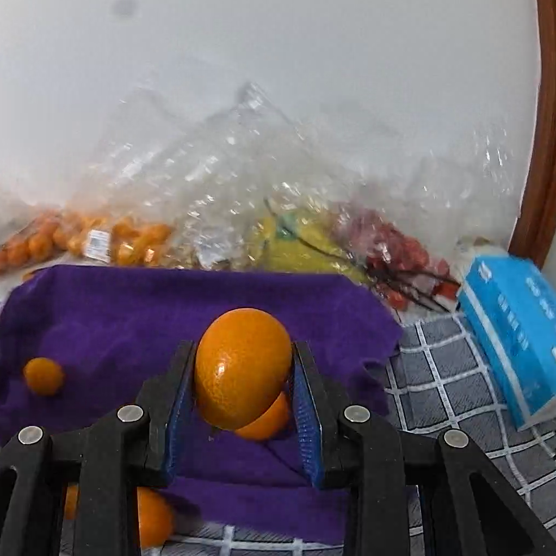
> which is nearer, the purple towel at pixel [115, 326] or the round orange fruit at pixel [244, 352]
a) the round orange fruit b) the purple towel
a)
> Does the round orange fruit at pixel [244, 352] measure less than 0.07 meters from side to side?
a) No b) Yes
b)
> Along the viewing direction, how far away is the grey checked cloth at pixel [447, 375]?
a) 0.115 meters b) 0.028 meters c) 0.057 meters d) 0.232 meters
d)
